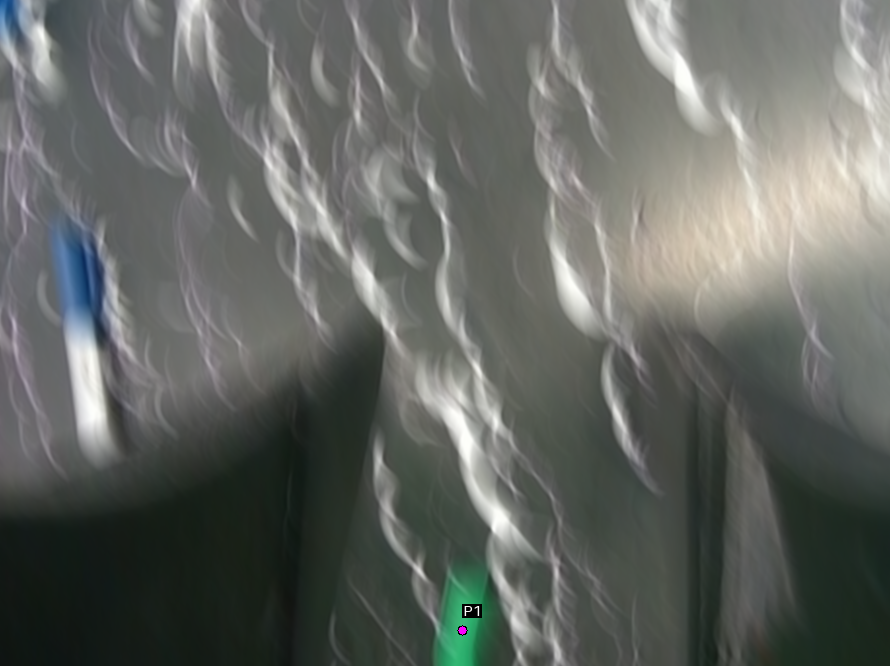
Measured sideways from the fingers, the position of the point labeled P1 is 0.022 metres left.
